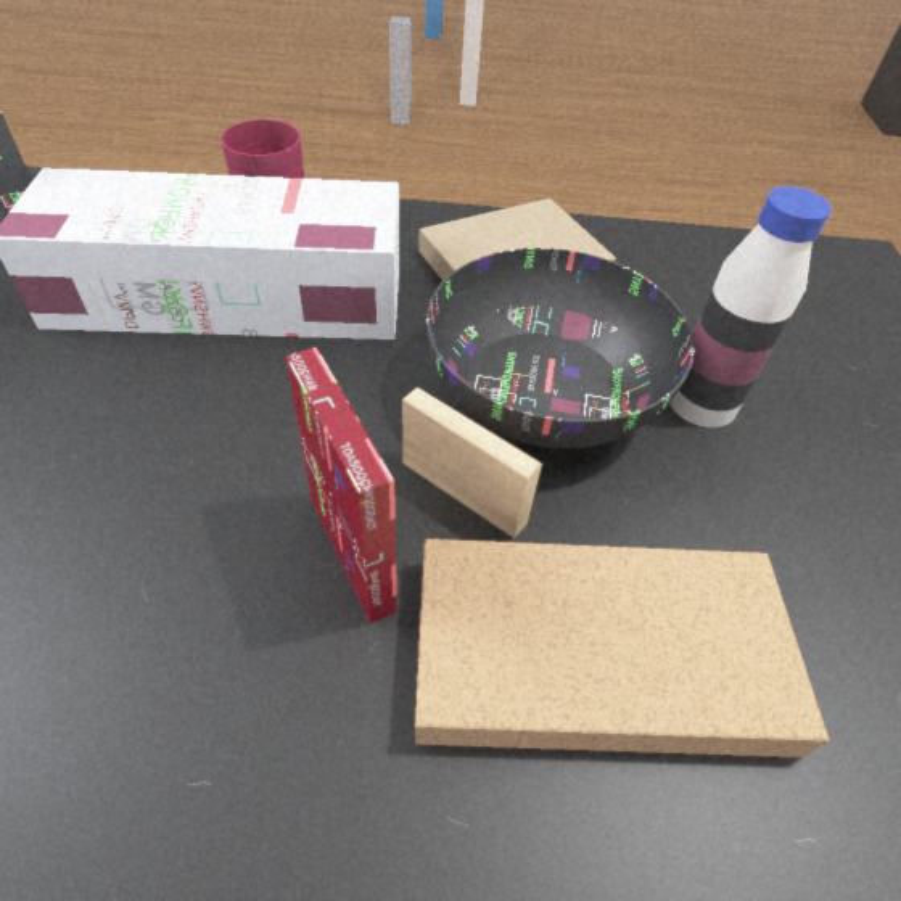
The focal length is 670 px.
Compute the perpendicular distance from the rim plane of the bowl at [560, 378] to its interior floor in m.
0.05 meters
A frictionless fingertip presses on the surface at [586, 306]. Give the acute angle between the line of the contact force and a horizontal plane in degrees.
34°
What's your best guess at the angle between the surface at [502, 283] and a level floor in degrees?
68°
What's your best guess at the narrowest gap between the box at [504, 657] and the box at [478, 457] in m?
0.02 meters
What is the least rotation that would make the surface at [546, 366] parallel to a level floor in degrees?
0°
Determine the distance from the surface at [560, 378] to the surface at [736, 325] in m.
0.11 meters
